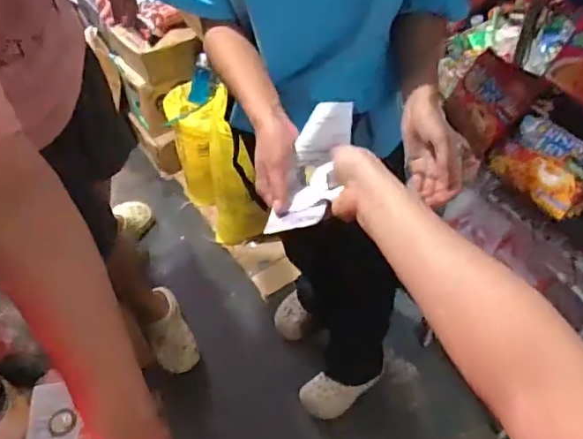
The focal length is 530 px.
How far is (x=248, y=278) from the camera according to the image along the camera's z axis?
1.84m

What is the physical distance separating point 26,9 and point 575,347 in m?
0.81

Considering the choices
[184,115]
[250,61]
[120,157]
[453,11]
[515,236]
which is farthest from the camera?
[184,115]

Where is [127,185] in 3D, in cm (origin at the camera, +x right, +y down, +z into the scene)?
(-72.3, -14.8, 235.7)

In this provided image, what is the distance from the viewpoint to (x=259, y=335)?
1.69m

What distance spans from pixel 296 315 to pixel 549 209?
0.96m

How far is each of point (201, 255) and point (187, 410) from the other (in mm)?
547

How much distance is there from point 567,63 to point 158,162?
5.811 ft

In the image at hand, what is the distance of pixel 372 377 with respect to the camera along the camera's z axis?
4.846ft

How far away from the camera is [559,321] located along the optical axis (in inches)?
13.97

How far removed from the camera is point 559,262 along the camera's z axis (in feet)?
3.31

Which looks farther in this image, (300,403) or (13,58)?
(300,403)

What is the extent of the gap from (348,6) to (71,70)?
1.719 feet

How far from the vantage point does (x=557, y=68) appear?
2.192ft

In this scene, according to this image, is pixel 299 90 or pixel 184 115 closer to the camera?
pixel 299 90

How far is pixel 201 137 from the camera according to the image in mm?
1924

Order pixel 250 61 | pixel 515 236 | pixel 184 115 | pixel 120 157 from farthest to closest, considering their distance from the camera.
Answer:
pixel 184 115
pixel 120 157
pixel 515 236
pixel 250 61

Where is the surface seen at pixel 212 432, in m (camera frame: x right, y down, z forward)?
(-0.235, 0.628, 1.578)

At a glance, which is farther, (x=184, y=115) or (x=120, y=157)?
(x=184, y=115)

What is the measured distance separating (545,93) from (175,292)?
139.5 centimetres

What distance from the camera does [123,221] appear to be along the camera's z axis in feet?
5.97

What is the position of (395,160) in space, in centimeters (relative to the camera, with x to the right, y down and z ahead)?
(16.8, -9.6, 86.5)

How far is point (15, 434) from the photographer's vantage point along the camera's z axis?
1.968 ft
